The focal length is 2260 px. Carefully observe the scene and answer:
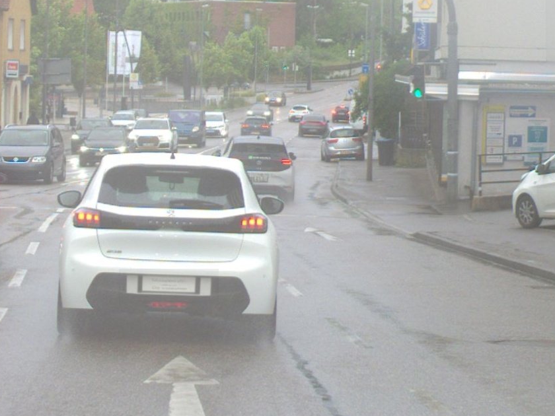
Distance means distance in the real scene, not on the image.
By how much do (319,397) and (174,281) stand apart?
273 centimetres

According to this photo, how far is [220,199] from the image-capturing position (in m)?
16.6

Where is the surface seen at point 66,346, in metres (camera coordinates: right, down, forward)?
(-1.53, 0.99, 16.41)

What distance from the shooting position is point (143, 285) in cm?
1638

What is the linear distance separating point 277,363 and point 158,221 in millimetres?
1335

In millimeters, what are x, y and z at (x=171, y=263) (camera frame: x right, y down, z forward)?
(-770, 395, 16410)

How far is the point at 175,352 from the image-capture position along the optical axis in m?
16.5

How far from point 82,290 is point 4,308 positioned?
11.7ft

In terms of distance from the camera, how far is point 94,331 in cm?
1637

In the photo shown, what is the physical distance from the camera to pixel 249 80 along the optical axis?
16499 millimetres

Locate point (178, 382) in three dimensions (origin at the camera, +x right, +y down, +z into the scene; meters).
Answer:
(-0.63, 1.10, 14.35)

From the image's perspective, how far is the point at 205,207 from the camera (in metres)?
16.6

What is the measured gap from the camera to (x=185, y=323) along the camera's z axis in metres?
16.3

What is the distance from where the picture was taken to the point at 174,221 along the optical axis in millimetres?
16423

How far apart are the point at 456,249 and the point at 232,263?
1691 cm

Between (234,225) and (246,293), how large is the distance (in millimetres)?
502

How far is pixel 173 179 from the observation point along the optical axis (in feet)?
54.5
